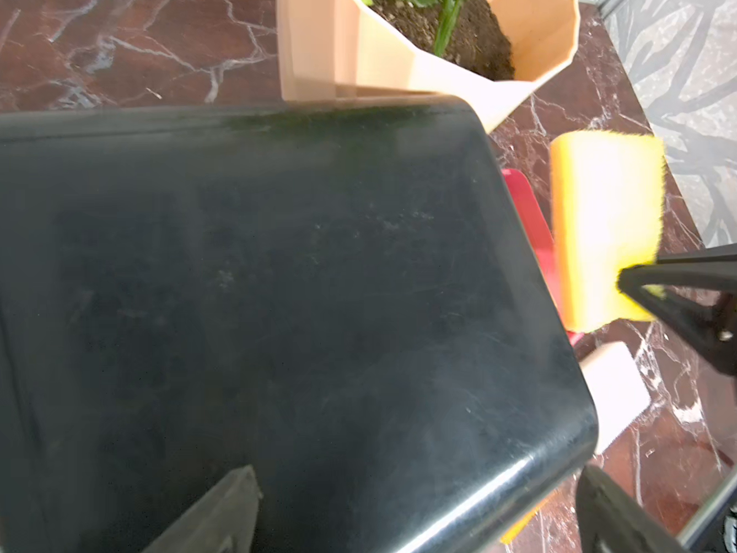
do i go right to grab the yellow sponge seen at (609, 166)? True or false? True.
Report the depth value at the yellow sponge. 23.0 centimeters.
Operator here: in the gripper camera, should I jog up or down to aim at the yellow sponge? Up.
